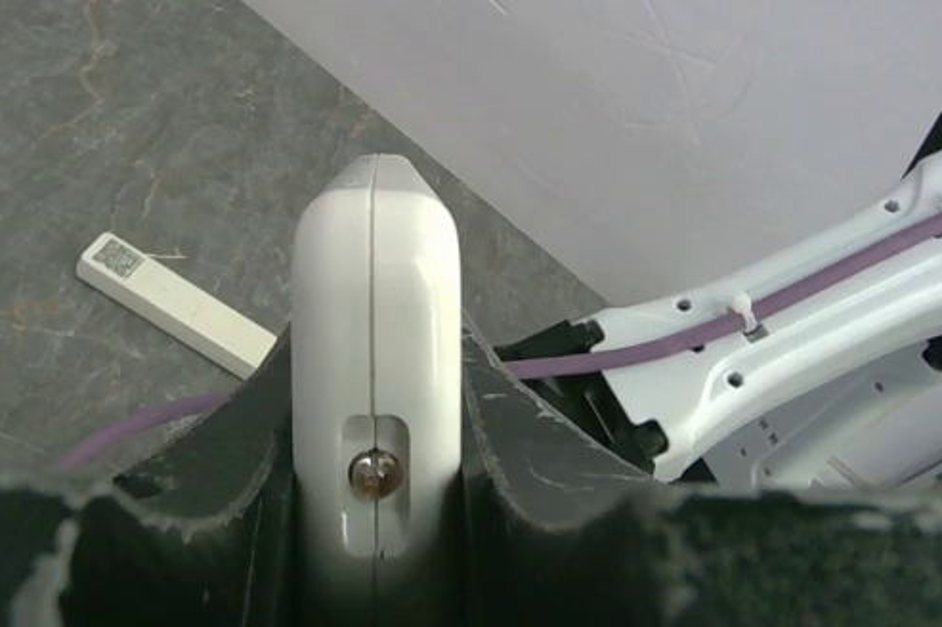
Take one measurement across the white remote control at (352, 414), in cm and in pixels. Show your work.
Real size ~ 1.7 cm
Endpoints: (292, 415), (460, 413)
Apparent size = sqrt((460 - 292)**2 + (415 - 413)**2) = 168 px
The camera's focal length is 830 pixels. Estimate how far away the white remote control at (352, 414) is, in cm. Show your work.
Distance from the camera = focal length * real size / apparent size = 830 * 1.7 / 168 = 8.4 cm
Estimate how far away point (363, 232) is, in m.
0.081
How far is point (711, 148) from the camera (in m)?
0.809
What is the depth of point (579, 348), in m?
0.320
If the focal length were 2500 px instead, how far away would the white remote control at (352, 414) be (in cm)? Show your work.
Distance from the camera = focal length * real size / apparent size = 2500 * 1.7 / 168 = 25.3 cm
